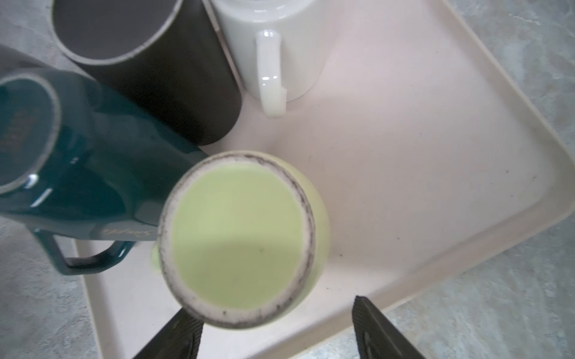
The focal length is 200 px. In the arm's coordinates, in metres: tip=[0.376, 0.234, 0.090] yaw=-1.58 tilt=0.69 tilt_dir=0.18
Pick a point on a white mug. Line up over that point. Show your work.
White mug: pixel (274, 31)
Going straight down, the gripper lands at: (287, 278)
Error right in the picture ~ 0.001 m
Error up in the picture ~ 0.143 m
Picture right, in the arm's axes = (cos(yaw), sin(yaw)) = (cos(-1.58), sin(-1.58)) = (-0.009, -1.000)
Picture up, in the arm's axes = (-sin(yaw), cos(yaw)) = (1.000, -0.009)
Move = error right * picture right + error up * picture up = 0.001 * (-0.009, -1.000) + 0.143 * (1.000, -0.009) = (0.143, -0.002) m
New position = tip + move = (0.376, 0.234) + (0.143, -0.002) = (0.519, 0.232) m
Distance to move = sqrt(0.143**2 + (-0.002)**2) = 0.143 m
Lined up before the move (within 0.02 m)? 0.143 >= 0.02, so no
